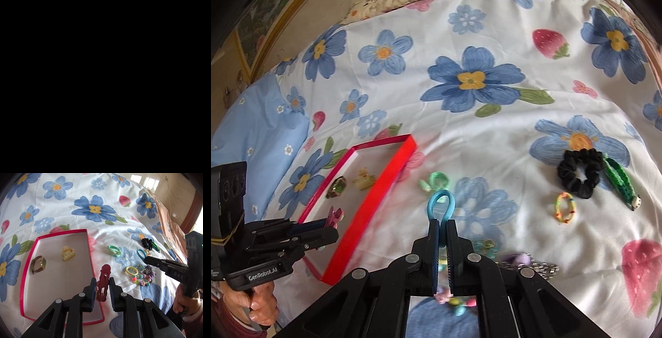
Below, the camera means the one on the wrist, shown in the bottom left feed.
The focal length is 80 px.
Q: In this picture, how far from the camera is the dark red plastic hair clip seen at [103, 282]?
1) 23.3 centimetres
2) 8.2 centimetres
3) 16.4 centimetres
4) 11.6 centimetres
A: 4
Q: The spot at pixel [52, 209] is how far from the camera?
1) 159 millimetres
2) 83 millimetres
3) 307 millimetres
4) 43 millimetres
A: 3
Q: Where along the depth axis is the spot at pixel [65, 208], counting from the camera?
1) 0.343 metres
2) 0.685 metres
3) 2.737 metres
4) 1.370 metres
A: 1
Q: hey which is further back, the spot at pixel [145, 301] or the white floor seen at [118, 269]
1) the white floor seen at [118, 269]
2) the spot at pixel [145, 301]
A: 1
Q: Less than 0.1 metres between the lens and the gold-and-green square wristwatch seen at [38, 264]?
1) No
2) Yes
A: 1
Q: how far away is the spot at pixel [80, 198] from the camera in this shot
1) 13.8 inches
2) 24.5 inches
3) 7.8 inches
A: 1
